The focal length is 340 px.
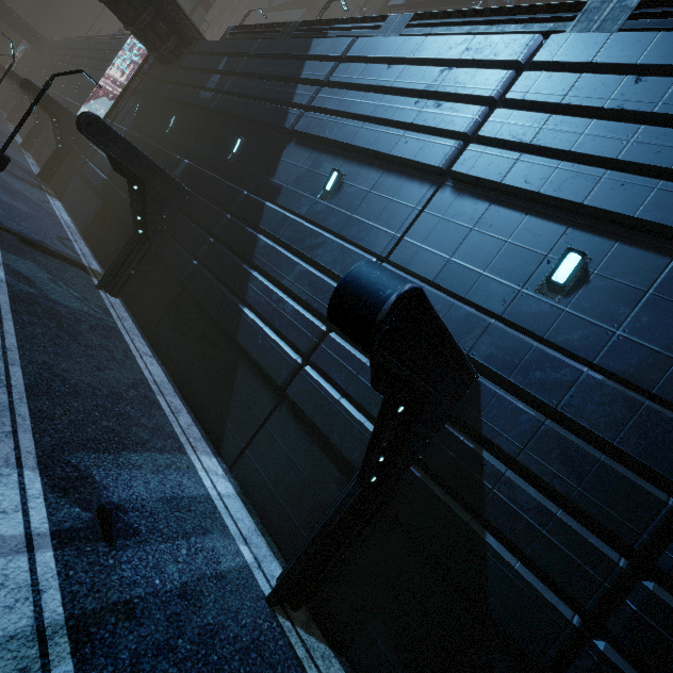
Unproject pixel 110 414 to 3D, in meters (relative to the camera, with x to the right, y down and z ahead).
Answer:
(-4.61, 1.59, 6.93)

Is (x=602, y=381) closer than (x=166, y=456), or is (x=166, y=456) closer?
(x=602, y=381)

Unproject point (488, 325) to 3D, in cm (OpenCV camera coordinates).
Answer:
(262, -19, 588)

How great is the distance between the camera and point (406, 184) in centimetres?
808

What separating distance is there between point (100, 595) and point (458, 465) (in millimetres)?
5020

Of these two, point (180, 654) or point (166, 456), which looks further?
point (166, 456)

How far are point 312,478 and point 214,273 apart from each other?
6.83 meters

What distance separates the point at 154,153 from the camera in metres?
15.8

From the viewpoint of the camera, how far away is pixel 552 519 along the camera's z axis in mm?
4626

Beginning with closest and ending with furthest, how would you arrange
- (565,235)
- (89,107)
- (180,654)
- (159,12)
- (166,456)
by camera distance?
(180,654) < (565,235) < (166,456) < (159,12) < (89,107)

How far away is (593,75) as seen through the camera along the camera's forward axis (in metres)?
6.44

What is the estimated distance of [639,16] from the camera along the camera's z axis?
6939mm

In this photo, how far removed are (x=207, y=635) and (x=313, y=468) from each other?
9.78 ft

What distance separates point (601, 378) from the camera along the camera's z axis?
4890mm

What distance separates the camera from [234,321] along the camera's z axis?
361 inches

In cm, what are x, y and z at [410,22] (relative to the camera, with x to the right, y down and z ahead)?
(226, -958, 1041)

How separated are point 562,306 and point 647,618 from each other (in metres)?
4.10

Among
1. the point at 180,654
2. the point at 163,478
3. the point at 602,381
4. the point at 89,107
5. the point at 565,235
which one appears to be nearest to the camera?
the point at 180,654

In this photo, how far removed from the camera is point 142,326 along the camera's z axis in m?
11.8

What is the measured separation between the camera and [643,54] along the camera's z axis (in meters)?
6.10

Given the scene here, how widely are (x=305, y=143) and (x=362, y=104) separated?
2.08 meters

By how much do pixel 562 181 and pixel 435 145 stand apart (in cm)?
294
